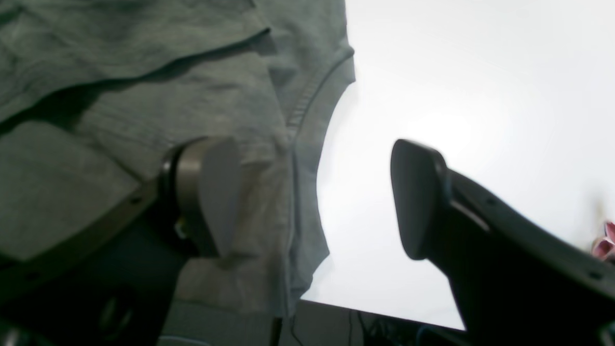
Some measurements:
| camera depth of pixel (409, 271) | 0.237 m |
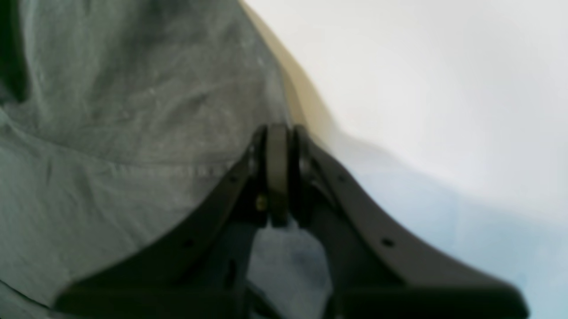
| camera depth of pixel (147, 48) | 0.128 m |
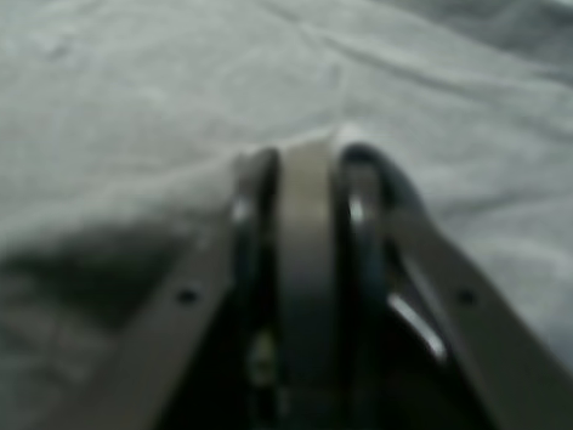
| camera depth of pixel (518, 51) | 0.235 m |
